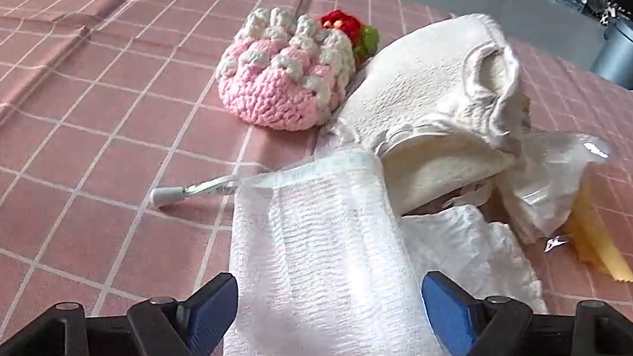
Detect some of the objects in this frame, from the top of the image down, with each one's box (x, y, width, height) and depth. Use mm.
1. pink crochet cupcake: [215, 8, 140, 123]; 245 mm
2. red crochet flower: [319, 9, 44, 38]; 297 mm
3. white gauze cloth: [322, 14, 201, 201]; 205 mm
4. clear plastic bag: [496, 132, 114, 111]; 209 mm
5. white gauze cloth: [400, 205, 147, 108]; 194 mm

